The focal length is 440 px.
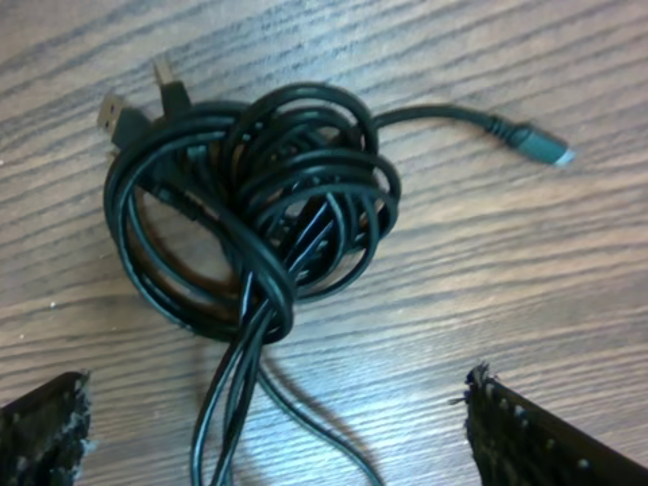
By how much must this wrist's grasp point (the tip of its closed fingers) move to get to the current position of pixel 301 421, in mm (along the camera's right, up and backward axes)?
(0, -46, -101)

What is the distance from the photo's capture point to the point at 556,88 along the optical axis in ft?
0.603

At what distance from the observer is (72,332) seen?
0.173 meters

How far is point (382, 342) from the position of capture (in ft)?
0.643

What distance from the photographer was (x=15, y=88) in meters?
0.150

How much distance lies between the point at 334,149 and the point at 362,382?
4.21 inches

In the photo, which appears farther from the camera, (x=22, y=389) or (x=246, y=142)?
(x=22, y=389)

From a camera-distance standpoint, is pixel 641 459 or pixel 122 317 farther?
pixel 641 459

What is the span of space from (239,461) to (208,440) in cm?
1.8

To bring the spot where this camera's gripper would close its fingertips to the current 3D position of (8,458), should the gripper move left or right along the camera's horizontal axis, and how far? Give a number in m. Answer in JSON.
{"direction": "left", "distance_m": 0.039}

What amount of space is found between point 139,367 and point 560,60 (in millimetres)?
213

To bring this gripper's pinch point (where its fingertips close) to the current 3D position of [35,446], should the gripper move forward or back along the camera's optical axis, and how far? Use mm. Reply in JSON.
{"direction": "back", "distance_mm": 24}

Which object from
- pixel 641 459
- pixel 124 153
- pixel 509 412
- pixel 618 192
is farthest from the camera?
pixel 641 459

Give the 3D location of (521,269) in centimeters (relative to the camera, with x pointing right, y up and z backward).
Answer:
(8.5, -1.1, -19.9)

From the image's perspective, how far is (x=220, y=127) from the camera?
0.486 feet

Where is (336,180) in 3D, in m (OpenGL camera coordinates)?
(0.004, 0.022, -0.152)

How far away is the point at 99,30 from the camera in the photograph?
151mm

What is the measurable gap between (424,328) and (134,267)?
12.6 cm

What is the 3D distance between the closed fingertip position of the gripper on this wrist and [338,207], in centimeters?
8.0

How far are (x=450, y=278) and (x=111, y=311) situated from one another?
0.144 metres

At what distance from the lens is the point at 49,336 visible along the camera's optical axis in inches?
6.75

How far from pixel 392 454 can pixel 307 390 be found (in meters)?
0.054

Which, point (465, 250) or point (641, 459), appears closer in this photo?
point (465, 250)

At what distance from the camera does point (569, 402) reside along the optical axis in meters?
0.219

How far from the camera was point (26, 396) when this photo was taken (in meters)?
0.074

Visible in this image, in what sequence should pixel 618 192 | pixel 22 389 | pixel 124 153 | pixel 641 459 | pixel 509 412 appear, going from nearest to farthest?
pixel 509 412
pixel 124 153
pixel 22 389
pixel 618 192
pixel 641 459

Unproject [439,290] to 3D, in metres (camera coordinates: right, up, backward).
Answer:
(0.049, -0.021, -0.195)
